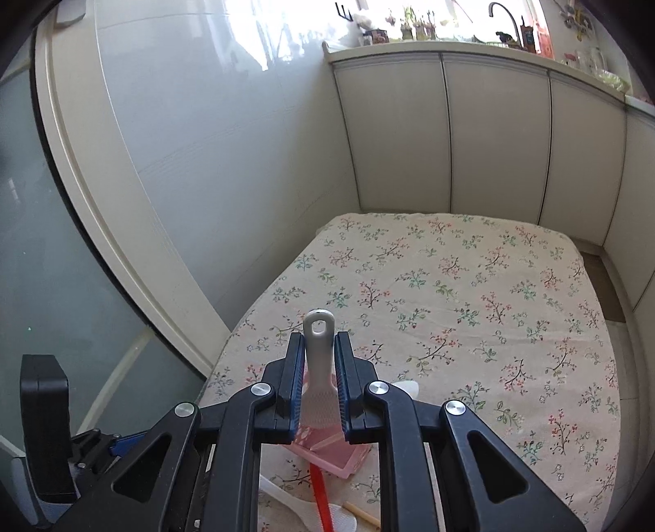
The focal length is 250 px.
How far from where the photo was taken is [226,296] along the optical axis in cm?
50.7

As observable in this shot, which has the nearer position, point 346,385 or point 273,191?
point 346,385

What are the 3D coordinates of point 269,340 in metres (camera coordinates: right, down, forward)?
(-0.075, 0.094, 0.357)

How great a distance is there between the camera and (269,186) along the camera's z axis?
0.570 m

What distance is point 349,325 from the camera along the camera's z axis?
353mm

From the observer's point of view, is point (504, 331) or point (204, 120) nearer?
point (504, 331)

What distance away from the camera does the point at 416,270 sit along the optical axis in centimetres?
40.4

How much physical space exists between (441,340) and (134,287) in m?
0.376

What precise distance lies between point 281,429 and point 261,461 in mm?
239

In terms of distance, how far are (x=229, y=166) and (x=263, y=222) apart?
0.163 m

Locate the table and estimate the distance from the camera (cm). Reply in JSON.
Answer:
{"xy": [471, 295], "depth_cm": 33.8}

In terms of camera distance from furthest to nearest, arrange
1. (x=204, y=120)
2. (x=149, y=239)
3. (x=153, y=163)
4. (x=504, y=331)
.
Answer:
(x=204, y=120), (x=153, y=163), (x=504, y=331), (x=149, y=239)

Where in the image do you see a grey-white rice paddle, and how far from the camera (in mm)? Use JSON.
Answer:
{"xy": [318, 356], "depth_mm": 118}

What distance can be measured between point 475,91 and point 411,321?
2.637 feet

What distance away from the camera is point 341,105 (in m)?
0.801

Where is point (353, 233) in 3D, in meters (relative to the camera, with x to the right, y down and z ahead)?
(0.071, -0.092, 0.523)

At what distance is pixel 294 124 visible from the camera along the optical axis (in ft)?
1.985

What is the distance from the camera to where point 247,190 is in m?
0.512

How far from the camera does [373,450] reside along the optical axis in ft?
0.710
